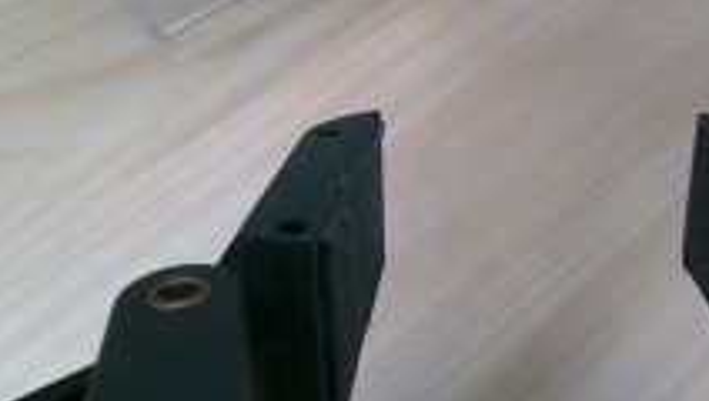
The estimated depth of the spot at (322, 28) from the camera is 191 millimeters.
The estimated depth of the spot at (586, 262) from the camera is 153 millimeters.
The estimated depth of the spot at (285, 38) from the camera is 190 millimeters.
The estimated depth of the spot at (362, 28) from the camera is 191 millimeters.
